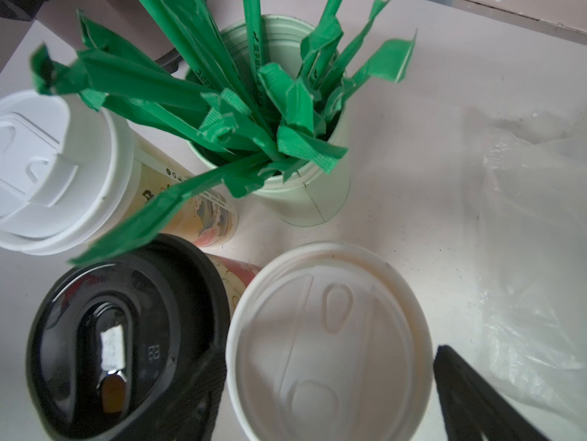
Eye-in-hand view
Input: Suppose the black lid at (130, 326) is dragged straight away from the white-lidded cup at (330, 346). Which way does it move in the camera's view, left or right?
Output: Left
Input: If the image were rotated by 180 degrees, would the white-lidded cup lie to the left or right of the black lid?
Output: Left
